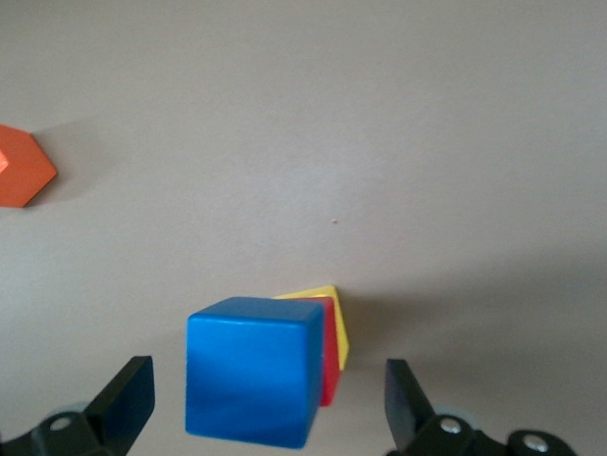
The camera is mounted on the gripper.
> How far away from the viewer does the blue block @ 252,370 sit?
Approximately 15.1 centimetres
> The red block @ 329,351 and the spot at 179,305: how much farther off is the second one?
Approximately 12.6 centimetres
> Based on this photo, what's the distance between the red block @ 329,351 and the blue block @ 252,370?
Approximately 5.7 centimetres
